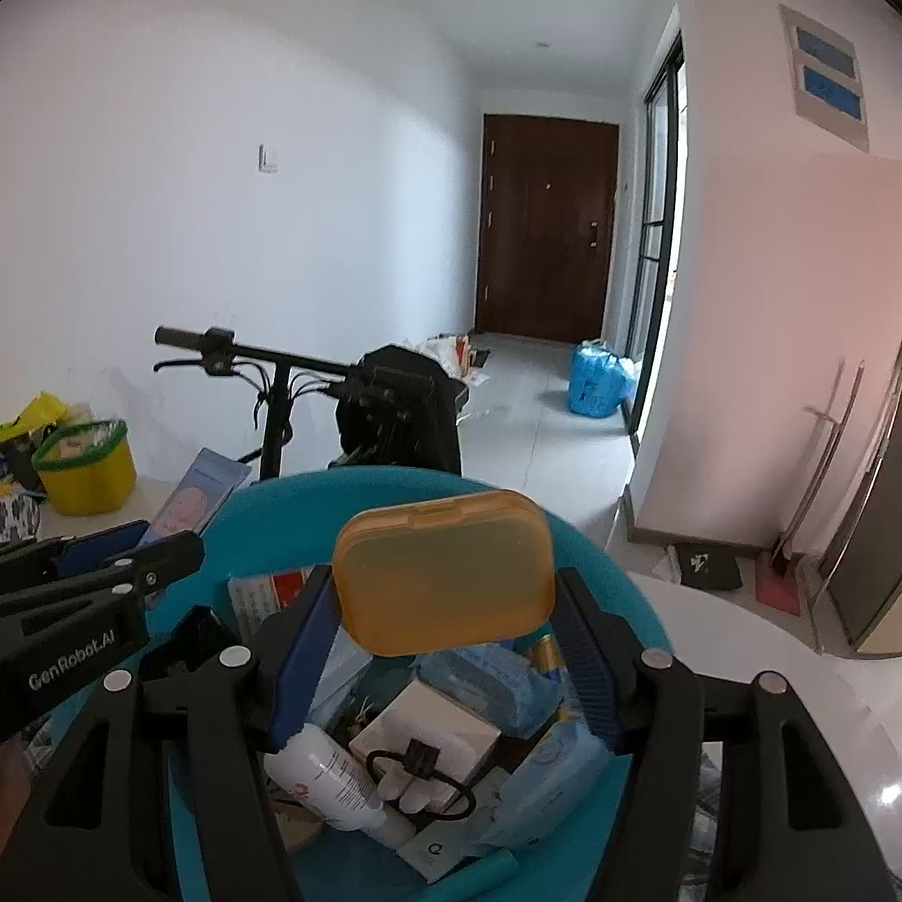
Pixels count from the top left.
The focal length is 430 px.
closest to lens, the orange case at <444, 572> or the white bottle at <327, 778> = orange case
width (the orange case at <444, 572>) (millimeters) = 58
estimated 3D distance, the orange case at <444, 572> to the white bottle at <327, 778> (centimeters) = 13.9
